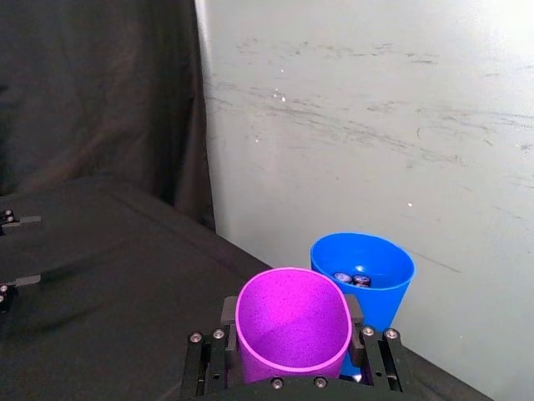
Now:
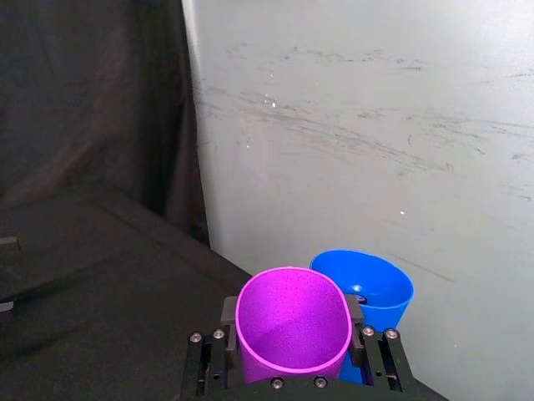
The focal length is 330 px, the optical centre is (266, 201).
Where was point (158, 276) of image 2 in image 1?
[171, 262]
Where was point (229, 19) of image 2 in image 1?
[240, 15]
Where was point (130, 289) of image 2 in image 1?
[145, 273]
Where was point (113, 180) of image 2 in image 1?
[124, 173]
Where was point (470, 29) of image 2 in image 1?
[480, 22]
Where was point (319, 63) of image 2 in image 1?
[329, 58]
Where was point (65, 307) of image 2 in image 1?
[83, 288]
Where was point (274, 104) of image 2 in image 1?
[283, 99]
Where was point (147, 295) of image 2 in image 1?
[162, 279]
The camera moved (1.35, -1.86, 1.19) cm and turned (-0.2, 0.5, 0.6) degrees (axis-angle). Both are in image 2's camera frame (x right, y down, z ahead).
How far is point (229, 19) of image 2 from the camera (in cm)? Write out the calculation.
In image 1: (240, 15)
Lens distortion: small
With the camera's turn undone = (240, 15) rotated by (0.2, -0.5, -0.6) degrees = (235, 14)
Parallax in x = 235 - 229 = 6 px, too small to triangulate
Depth by eye ≈ 73.0 cm
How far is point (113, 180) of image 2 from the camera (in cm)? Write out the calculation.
In image 1: (124, 173)
Lens distortion: small
With the camera's turn undone = (124, 173) rotated by (0.2, -0.5, -0.6) degrees = (120, 173)
Parallax in x = 120 - 113 = 7 px, too small to triangulate
Depth by eye ≈ 80.5 cm
